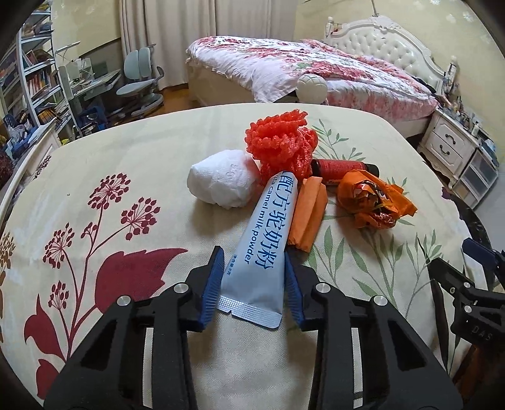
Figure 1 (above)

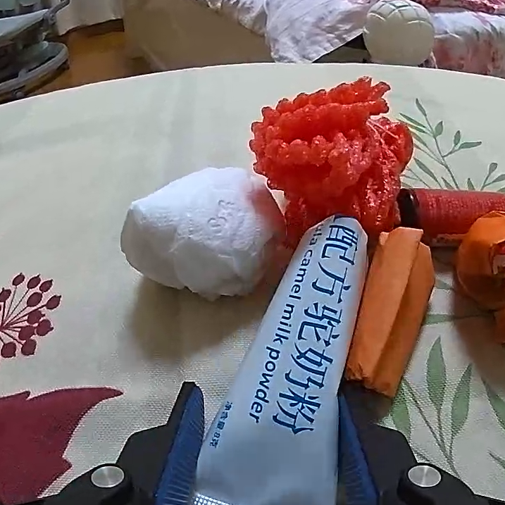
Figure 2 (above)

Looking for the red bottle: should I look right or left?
Right
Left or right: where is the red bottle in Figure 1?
Right
